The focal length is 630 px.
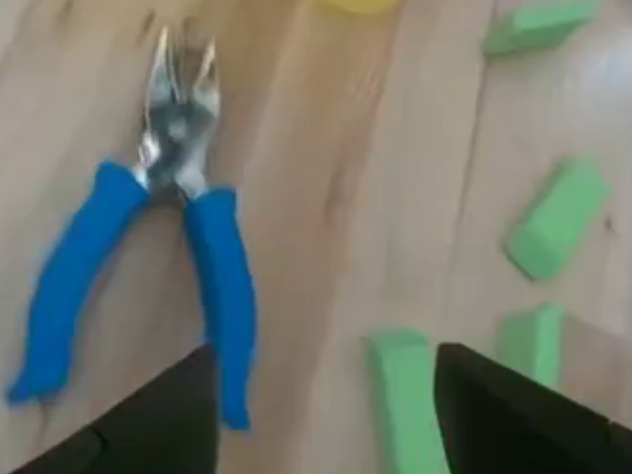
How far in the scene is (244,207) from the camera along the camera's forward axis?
0.713ft

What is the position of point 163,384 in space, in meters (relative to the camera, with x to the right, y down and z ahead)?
(-0.021, 0.021, 0.086)

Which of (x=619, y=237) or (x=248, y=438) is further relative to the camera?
(x=619, y=237)

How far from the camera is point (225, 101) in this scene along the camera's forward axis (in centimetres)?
22.6

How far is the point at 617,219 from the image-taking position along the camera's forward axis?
29.2cm

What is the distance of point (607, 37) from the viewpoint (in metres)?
0.328

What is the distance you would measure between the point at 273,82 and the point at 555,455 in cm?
19.1

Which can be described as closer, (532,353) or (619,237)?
(532,353)

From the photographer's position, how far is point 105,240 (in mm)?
179

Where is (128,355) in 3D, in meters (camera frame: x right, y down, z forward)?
(-0.057, 0.036, 0.186)

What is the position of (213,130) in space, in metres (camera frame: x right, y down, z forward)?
(-0.036, -0.037, 0.218)

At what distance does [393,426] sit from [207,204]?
94mm

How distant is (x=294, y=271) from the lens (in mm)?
218

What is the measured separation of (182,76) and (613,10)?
240 mm

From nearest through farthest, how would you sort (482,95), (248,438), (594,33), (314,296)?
(248,438) → (314,296) → (482,95) → (594,33)

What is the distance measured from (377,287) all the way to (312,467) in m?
0.068

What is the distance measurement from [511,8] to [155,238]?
0.683ft

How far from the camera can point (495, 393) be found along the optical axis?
3.36 inches

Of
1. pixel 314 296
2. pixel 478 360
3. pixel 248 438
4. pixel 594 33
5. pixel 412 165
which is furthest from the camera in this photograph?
pixel 594 33

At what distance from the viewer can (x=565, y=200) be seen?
0.270 meters

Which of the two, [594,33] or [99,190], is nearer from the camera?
[99,190]

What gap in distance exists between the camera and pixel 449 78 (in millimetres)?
275

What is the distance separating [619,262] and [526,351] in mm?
84
